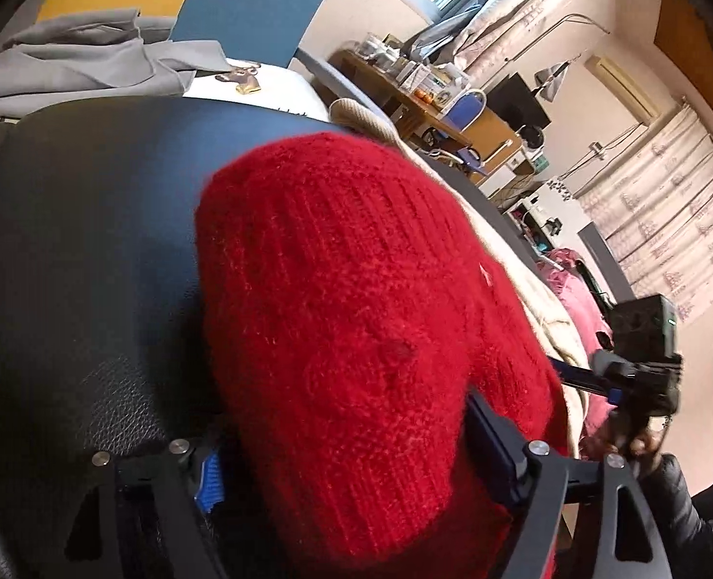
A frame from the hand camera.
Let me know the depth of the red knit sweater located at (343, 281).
7.4 centimeters.
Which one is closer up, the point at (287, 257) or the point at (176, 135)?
The point at (287, 257).
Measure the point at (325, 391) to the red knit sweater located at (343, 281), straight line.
2.7 centimeters.
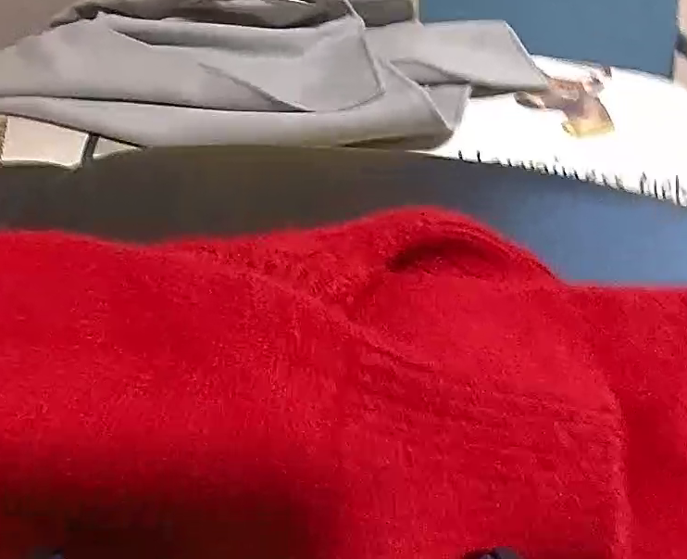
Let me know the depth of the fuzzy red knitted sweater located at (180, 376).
11.5 centimeters.
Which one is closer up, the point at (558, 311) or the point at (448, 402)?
The point at (448, 402).
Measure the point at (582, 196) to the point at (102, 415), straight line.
23.7 centimeters.
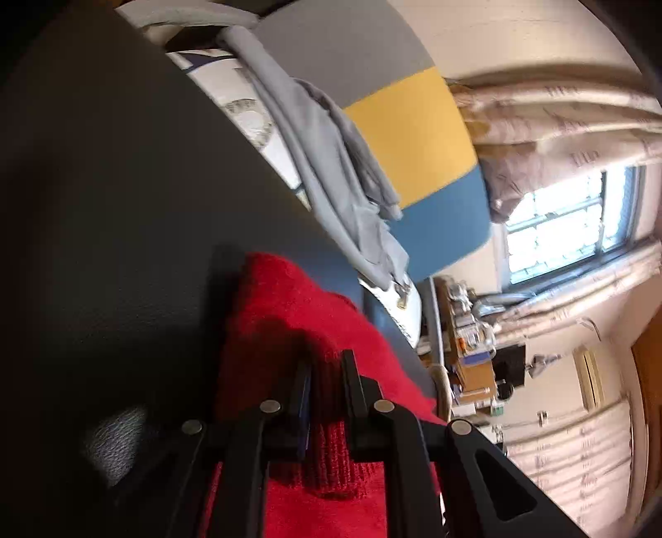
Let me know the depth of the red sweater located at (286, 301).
14.5 centimeters.
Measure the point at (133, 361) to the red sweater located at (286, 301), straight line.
9.2 centimeters.
